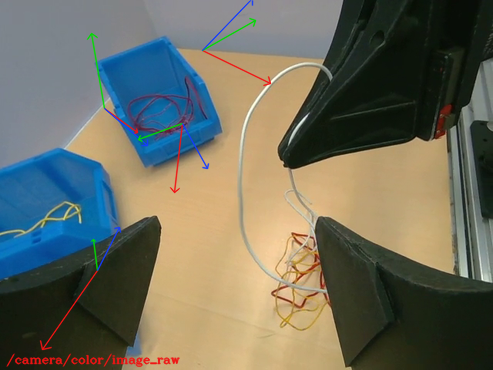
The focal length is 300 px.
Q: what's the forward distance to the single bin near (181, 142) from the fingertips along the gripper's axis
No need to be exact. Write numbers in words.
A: three hundred thirteen millimetres
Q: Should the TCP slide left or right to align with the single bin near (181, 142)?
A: left
